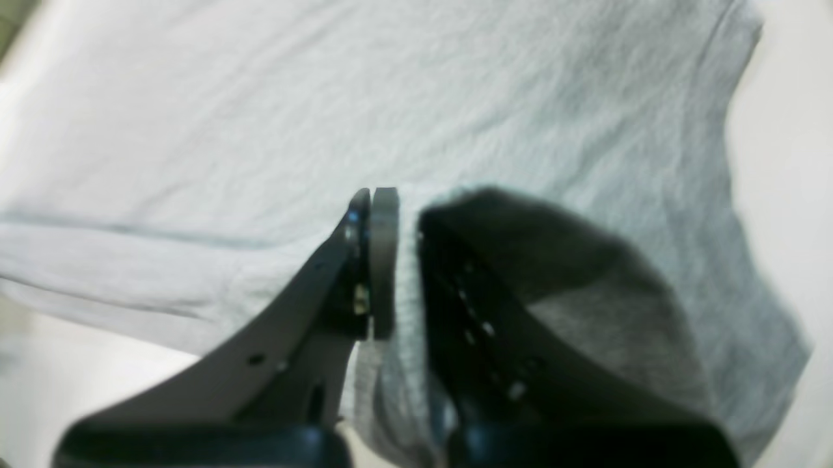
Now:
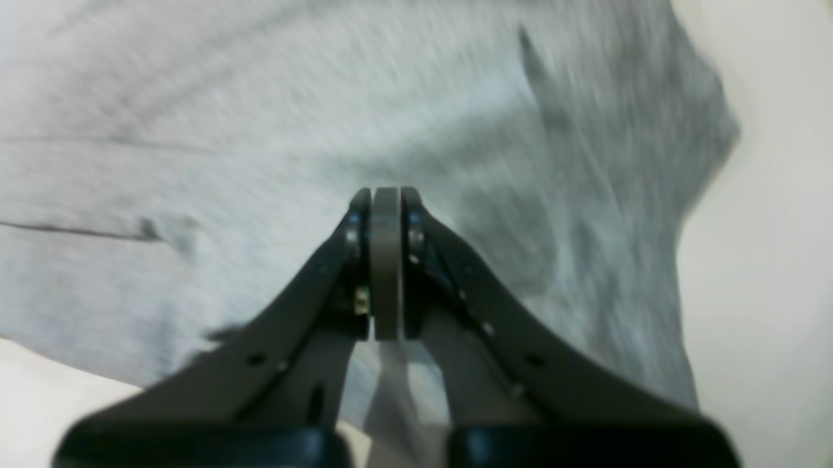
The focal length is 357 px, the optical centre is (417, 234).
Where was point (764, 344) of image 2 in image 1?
[812, 193]
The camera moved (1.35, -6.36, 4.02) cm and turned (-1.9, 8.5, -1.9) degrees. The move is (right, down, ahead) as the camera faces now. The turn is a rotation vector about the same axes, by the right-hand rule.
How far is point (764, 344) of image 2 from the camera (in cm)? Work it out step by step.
Match in image 1: (812, 193)
Lens distortion: too large to triangulate
Estimated depth ≈ 14.2 cm
